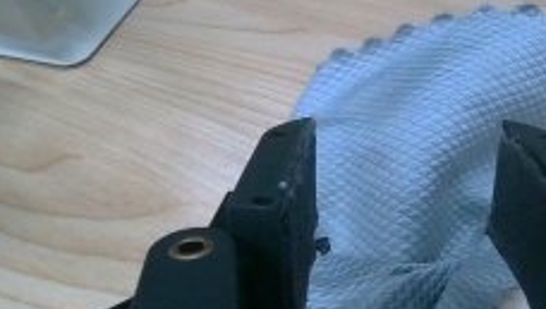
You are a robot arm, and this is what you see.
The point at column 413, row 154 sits 147mm from the camera.
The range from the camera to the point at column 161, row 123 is 217mm.
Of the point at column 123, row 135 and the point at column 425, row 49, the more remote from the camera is the point at column 123, row 135.
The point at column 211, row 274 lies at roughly 68mm from the camera.
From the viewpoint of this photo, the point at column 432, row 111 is 153mm away.
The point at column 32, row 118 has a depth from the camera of 231mm.
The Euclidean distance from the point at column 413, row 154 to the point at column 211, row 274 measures 94mm.
